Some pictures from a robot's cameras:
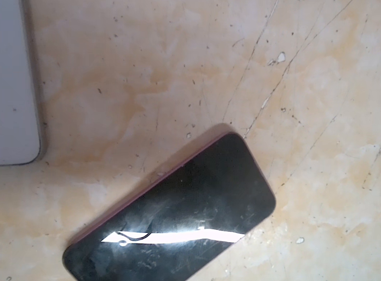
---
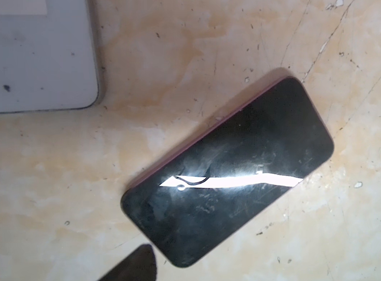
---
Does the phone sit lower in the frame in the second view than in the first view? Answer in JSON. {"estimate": "no"}
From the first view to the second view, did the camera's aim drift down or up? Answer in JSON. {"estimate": "down"}
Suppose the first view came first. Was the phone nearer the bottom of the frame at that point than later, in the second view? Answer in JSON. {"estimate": "yes"}
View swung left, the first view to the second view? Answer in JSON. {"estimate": "yes"}
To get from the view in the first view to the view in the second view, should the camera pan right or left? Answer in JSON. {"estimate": "left"}
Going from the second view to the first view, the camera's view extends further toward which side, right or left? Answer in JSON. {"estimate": "right"}
